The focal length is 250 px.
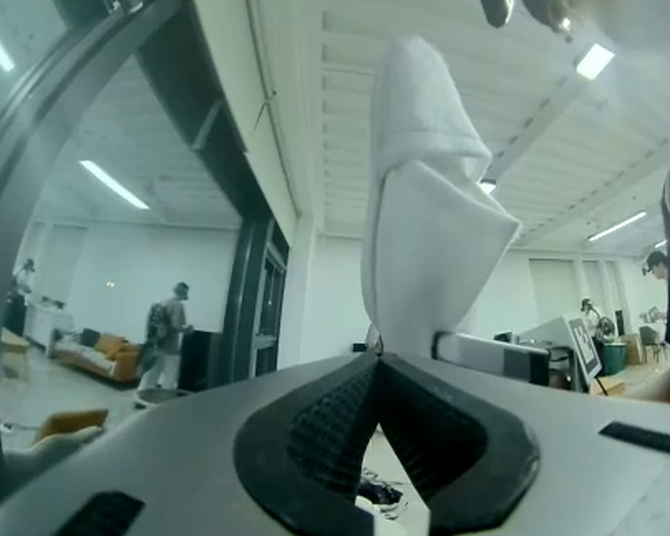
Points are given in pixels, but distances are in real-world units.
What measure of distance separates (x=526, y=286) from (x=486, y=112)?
12.345 ft

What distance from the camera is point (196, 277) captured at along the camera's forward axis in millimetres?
4019

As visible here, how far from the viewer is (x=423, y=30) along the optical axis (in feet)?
3.54

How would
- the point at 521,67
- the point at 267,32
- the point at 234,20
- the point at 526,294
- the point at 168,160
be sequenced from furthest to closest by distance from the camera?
the point at 526,294 > the point at 168,160 > the point at 521,67 > the point at 267,32 > the point at 234,20

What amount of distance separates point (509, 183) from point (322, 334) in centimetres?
324.2

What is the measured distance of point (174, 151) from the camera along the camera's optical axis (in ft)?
8.25

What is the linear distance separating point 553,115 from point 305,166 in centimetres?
218.1

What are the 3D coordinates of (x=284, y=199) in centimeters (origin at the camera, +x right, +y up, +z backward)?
(-49.7, 64.7, -235.5)

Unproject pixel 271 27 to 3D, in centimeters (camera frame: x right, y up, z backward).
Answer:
(-38.0, 122.0, -94.8)

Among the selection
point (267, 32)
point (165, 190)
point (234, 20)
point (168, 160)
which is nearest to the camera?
point (234, 20)

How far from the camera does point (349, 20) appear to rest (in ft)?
3.60

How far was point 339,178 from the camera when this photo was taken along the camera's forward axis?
281.2 centimetres

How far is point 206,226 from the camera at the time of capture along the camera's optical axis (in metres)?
4.22

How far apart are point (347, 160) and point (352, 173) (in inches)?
9.21

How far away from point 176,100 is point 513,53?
2085mm

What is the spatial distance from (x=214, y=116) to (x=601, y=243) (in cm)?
679.0

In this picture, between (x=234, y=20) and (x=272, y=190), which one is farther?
(x=272, y=190)

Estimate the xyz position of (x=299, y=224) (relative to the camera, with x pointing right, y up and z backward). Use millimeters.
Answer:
(-455, 537, -3125)

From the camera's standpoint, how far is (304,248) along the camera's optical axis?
3046mm

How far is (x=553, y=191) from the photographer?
8.004 feet

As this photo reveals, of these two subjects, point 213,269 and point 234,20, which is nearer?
point 234,20

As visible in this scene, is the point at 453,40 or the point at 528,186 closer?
the point at 453,40

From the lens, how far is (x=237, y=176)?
5.974 feet
